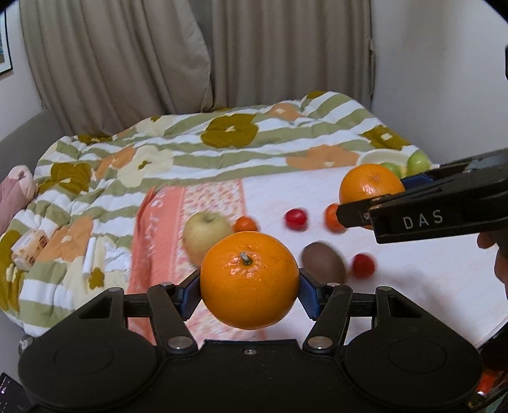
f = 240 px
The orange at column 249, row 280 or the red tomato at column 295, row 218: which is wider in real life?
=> the orange
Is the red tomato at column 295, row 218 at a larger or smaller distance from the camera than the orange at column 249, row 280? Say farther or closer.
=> farther
